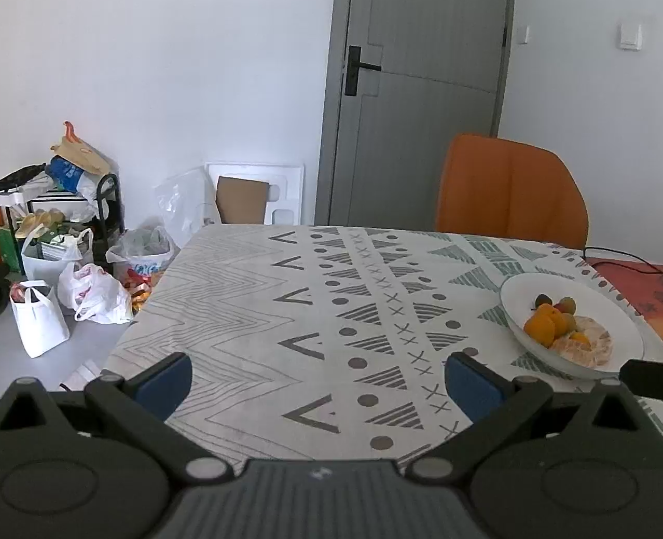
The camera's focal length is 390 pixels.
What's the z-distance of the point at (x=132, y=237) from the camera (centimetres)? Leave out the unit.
158.9
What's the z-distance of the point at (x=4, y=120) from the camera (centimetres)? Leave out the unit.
139.2
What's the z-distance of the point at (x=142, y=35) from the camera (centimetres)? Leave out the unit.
136.1
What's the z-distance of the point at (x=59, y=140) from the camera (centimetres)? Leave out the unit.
151.6
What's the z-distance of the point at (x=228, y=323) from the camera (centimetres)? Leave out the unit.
38.5
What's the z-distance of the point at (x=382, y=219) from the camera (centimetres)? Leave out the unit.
189.8
